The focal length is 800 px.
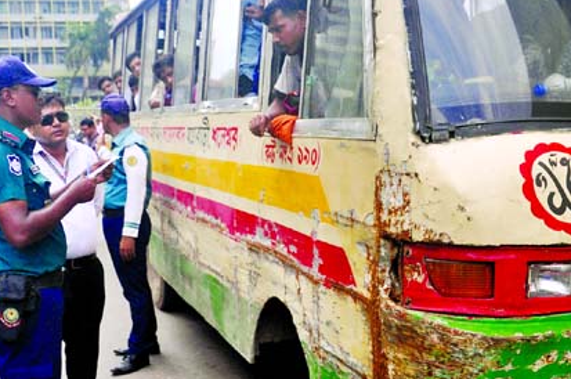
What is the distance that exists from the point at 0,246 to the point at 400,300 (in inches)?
65.7

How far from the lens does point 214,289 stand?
16.5ft

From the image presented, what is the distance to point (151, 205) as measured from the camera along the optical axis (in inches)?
295

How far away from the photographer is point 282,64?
12.9 feet

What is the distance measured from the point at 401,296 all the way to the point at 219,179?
2523mm

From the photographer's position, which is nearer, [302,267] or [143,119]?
[302,267]

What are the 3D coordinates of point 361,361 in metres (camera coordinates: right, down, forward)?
(0.27, 0.62, 2.85)

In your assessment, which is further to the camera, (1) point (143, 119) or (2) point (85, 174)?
(1) point (143, 119)

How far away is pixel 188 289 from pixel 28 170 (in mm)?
2740

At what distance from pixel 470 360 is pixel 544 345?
0.73ft

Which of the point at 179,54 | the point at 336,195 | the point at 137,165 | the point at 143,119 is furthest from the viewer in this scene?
the point at 143,119

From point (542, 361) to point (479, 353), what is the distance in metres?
0.20

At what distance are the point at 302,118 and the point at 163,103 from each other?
3.85 m

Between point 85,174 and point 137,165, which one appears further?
point 137,165

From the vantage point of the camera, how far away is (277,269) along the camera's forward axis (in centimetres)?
377

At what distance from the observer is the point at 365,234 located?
2.78 metres

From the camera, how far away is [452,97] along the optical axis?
8.52 feet

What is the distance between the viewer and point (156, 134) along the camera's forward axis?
739 cm

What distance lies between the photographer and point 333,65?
3261 millimetres

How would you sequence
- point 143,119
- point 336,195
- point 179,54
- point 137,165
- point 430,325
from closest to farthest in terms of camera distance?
point 430,325, point 336,195, point 137,165, point 179,54, point 143,119

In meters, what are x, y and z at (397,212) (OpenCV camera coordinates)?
(0.36, 0.07, 2.57)

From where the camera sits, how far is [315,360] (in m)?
3.26

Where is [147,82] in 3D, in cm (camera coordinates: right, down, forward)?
(-139, -108, 825)
